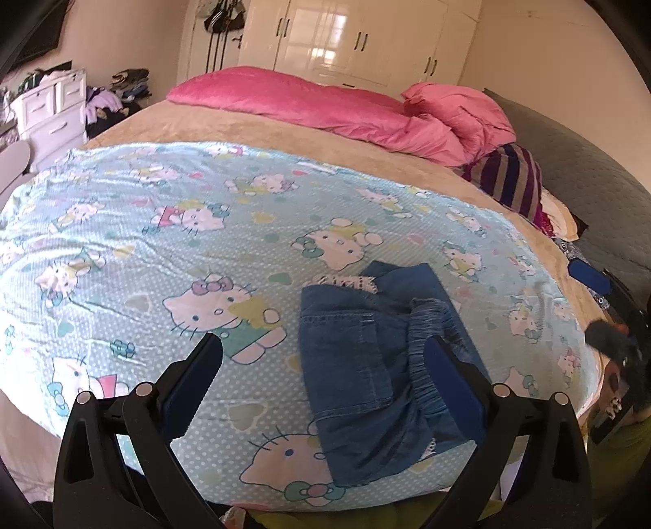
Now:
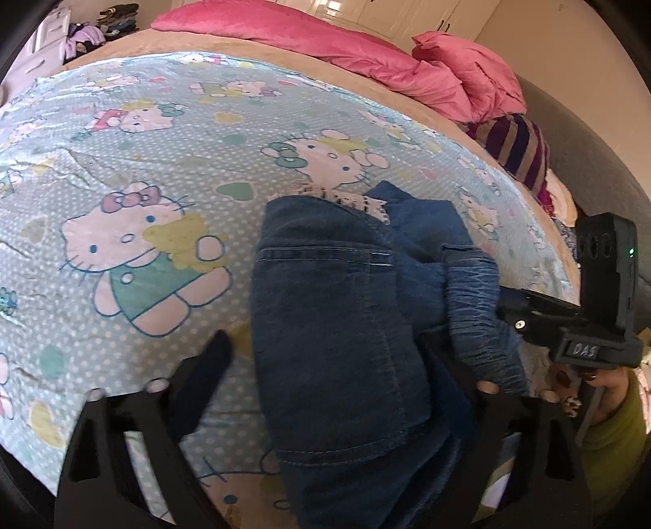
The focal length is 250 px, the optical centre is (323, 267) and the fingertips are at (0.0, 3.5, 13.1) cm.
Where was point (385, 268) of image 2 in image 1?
[370, 322]
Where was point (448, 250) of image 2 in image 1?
[417, 303]
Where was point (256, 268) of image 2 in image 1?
[301, 327]
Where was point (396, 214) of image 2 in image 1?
[382, 284]
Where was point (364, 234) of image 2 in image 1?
[359, 303]
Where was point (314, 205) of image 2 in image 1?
[330, 290]
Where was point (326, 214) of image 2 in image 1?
[336, 295]
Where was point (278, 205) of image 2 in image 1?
[309, 291]
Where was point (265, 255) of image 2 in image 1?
[305, 320]
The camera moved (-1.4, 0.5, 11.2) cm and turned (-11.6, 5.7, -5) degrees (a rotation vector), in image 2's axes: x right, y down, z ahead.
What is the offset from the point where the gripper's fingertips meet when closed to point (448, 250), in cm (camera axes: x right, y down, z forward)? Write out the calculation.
Match in image 1: (417, 303)
Lens distortion: too large to triangulate
Depth by eye ~ 13.3 cm
Right of the camera ~ 7.3 cm
Down from the camera ~ -1.0 cm
From the fingertips = (right, down, depth) - fingertips = (7.3, -1.0, 13.3) - (0.0, 3.5, 13.1) = (7.3, -4.5, 0.2) cm
Between the fingers? no
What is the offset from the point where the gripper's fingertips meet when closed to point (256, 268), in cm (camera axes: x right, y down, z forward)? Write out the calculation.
Match in image 1: (301, 327)
Lens distortion: small
Without the rotation = (301, 327) rotated by (11.6, -5.7, 5) degrees = (274, 273)
Disparity in x = 274 - 256 = 18 px
Pixels from centre = 274 - 323 = -49 px
Depth = (focal length * move right - pixels from centre * move ahead) / disparity = (250 * (-1.4) - (-49) * 11.2) / 18 = (-350 - (-548.8)) / 18 = 198.8 / 18 = 11.0 cm
Right of the camera = (x - centre x) * depth / focal length = (256 - 323) * 11.0 / 250 = -2.9 cm
Down from the camera = (y - centre y) * depth / focal length = (268 - 267) * 11.0 / 250 = 0.0 cm
From the fingertips = (right, down, depth) - fingertips = (-2.9, 0.0, 11.0) - (0.0, 3.5, 13.1) = (-2.9, -3.5, -2.1) cm
Between the fingers? no
